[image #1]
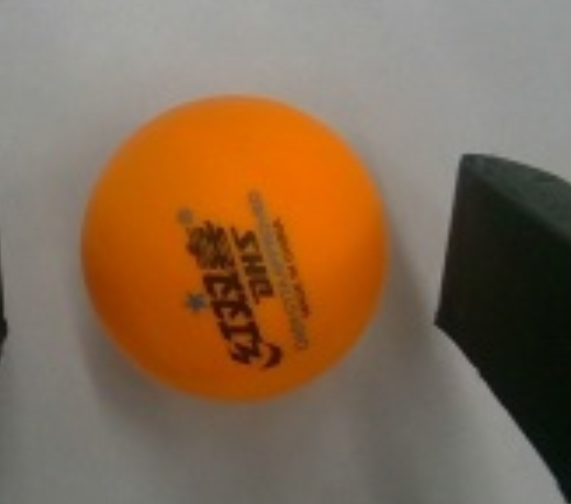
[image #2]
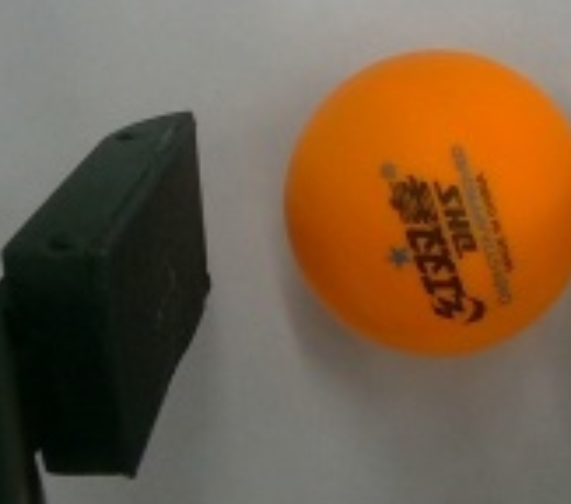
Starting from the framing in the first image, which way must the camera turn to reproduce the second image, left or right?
left

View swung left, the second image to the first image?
no

